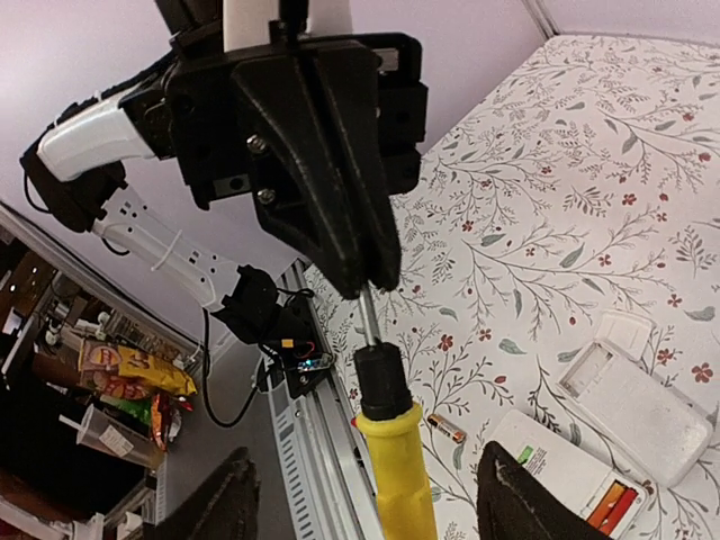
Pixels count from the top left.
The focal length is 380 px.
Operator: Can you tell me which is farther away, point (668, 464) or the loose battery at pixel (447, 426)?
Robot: The loose battery at pixel (447, 426)
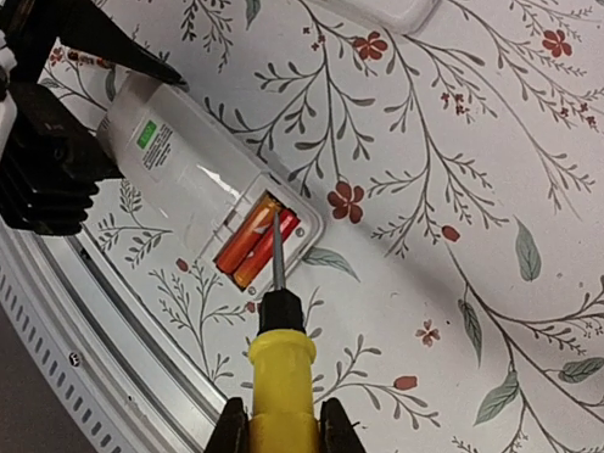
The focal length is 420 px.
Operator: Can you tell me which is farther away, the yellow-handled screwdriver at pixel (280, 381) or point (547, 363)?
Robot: Point (547, 363)
